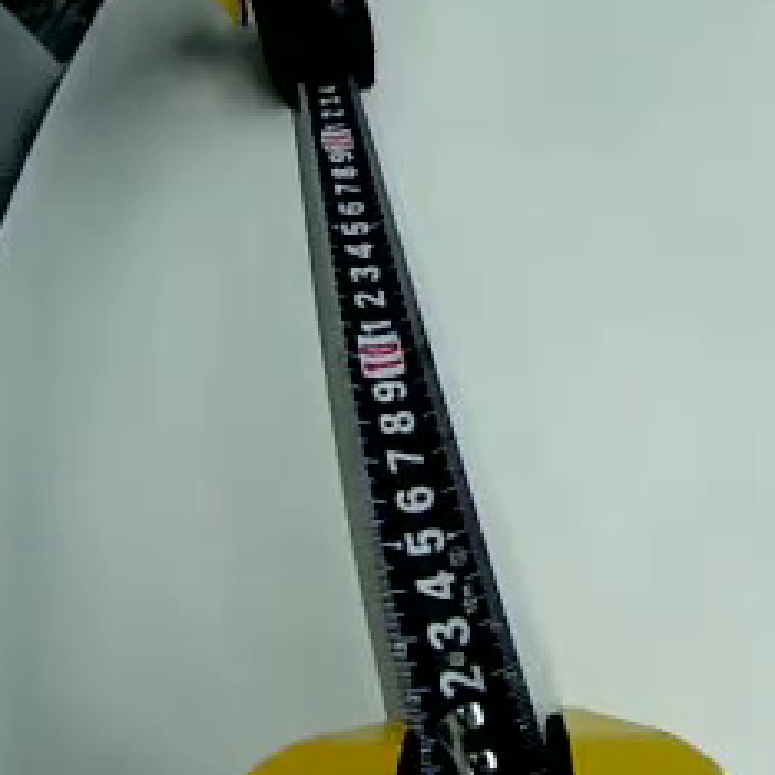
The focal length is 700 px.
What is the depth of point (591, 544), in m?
0.150
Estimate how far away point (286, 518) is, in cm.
15.9
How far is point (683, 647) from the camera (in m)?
0.134
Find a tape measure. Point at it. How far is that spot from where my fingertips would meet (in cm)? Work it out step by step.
Where the fingertips would meet: at (487, 713), depth ~ 12.5 cm
Tape measure: at (448, 657), depth ~ 12.4 cm
Forward = object depth - fingertip depth = 12.4 - 12.5 = -0.1 cm
Right of the fingertips ~ -0.7 cm
Down from the fingertips ~ -1.3 cm
Total distance = sqrt(forward**2 + right**2 + down**2) = sqrt((-0.1)**2 + (-0.7)**2 + (-1.3)**2) = 1.5 cm
